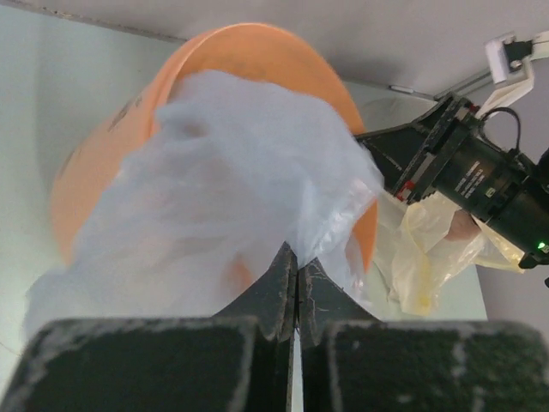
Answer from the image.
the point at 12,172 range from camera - 0.418 m
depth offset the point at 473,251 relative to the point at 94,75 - 0.130 m
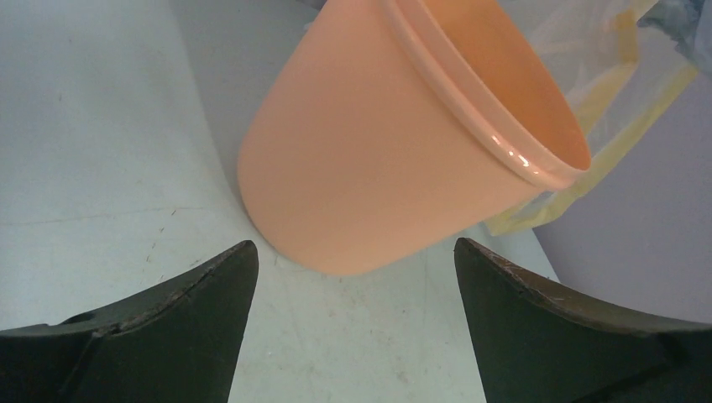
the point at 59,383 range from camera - 0.055 m
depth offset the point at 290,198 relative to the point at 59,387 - 0.238 m
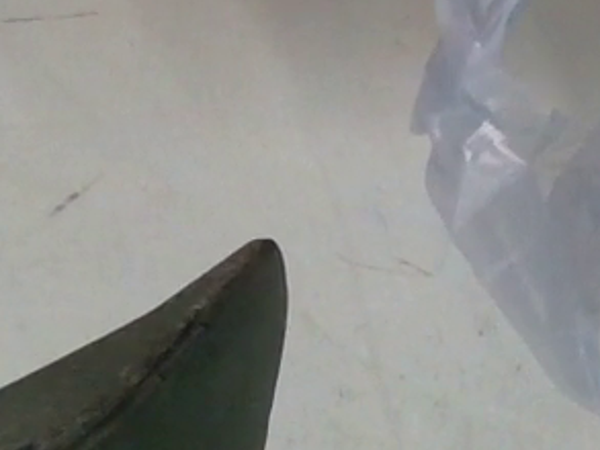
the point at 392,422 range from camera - 0.279 m
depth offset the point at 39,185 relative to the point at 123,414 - 0.160 m
